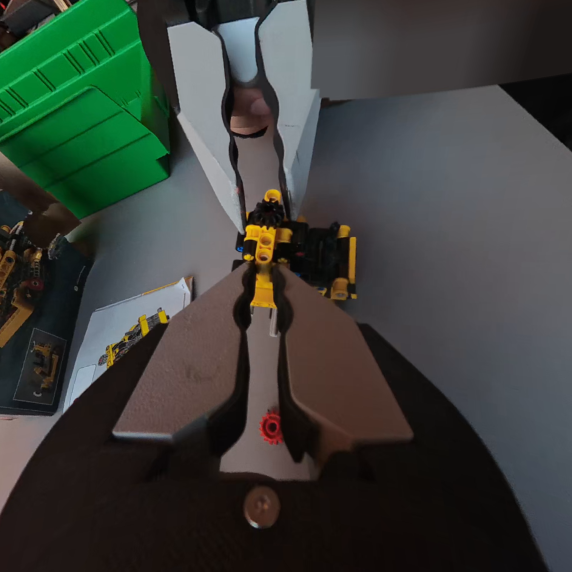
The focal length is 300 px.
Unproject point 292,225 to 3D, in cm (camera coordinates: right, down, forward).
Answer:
(0.2, -3.0, 15.3)

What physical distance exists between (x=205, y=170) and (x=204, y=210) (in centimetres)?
13.0

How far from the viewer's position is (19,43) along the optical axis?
1.104 ft

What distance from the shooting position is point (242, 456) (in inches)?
6.84

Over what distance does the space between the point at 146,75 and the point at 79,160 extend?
0.123m

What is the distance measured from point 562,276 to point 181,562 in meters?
0.211

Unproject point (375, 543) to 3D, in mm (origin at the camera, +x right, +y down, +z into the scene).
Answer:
(13, 39, 46)

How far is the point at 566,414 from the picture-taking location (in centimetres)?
14.6

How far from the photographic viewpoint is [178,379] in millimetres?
74

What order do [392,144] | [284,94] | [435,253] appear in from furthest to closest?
[392,144] → [435,253] → [284,94]

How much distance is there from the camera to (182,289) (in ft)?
0.779

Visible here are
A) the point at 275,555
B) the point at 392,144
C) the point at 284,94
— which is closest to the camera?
the point at 275,555

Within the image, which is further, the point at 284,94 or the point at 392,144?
the point at 392,144

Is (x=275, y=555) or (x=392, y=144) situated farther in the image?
(x=392, y=144)

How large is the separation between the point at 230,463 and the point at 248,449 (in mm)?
13

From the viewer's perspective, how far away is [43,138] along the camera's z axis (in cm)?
23.9

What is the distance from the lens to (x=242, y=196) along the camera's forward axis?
0.150 m

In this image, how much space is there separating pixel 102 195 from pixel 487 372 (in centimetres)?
35.5

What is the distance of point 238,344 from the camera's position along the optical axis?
3.39 inches

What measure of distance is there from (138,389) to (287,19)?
0.171 metres

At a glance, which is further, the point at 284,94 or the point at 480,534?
the point at 284,94

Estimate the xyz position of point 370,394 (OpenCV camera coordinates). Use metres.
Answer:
(0.020, 0.026, 0.074)

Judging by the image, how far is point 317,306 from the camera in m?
0.104
